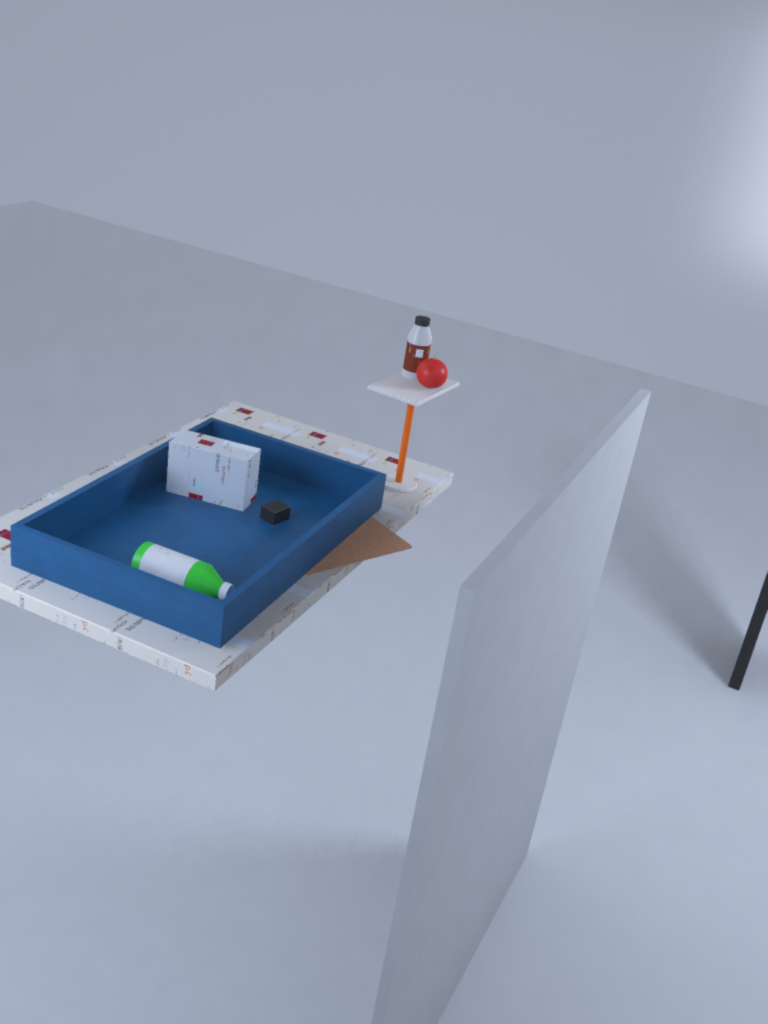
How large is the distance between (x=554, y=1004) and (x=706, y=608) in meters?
1.91

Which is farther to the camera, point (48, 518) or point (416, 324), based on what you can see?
point (416, 324)

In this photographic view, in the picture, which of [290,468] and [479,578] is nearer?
[479,578]

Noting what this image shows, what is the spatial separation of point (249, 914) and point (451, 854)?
2.665 feet

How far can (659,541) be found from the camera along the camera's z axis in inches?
171.80

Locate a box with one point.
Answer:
(213, 470)

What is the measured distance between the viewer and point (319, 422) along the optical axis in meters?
4.93

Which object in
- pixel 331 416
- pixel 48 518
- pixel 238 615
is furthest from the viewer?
pixel 331 416

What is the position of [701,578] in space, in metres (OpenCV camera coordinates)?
(1.176, 0.246, 4.138)

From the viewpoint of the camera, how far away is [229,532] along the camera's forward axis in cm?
202.7

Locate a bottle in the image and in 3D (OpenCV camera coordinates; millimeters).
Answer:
(417, 346), at (66, -326, 2202)

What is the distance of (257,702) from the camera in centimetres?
309.9

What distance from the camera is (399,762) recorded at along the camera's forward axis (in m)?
2.96

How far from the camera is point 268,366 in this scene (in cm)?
546.9

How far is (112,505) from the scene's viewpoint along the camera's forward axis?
6.665 ft

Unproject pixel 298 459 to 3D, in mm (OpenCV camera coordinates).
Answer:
(-171, -105, 2232)

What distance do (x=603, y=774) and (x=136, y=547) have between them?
1640 mm

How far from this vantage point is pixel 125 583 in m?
1.74

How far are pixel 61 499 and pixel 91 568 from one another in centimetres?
19.9
